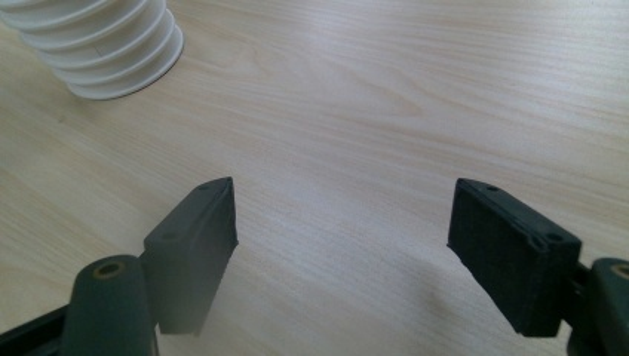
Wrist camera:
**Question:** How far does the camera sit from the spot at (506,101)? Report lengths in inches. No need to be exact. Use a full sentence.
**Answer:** As far as I can tell, the spot at (506,101) is 7 in from the camera.

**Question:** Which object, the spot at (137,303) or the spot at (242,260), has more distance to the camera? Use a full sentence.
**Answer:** Ranking the spot at (137,303) and the spot at (242,260) by depth, the farther comes out as the spot at (242,260).

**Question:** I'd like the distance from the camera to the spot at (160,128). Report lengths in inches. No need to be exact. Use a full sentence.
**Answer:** The spot at (160,128) is at a depth of 7 in.

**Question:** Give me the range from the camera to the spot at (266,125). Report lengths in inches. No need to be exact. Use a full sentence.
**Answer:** The range from the camera to the spot at (266,125) is 7 in.

